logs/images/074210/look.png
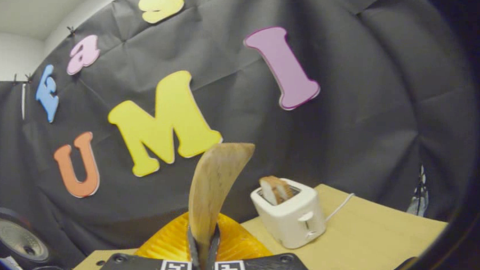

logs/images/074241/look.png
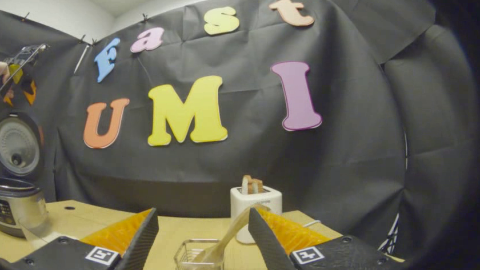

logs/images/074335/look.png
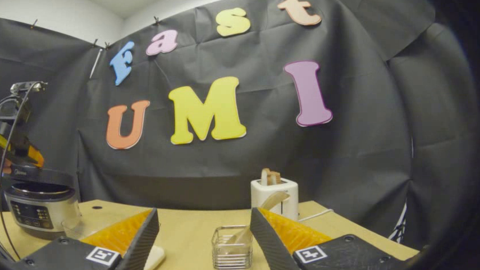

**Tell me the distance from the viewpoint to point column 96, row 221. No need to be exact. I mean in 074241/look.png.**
48 centimeters

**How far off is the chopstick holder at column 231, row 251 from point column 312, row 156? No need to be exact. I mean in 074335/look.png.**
54 centimeters

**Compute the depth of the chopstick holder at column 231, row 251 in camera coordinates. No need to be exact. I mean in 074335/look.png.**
28 centimeters

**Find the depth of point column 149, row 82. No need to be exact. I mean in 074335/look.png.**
93 centimeters

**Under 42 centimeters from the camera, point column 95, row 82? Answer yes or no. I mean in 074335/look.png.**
no

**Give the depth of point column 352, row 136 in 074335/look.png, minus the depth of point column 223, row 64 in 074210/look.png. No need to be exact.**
10 centimeters

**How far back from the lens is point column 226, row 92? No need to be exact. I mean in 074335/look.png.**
82 centimeters

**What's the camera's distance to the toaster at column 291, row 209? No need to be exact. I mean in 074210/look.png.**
38 centimeters

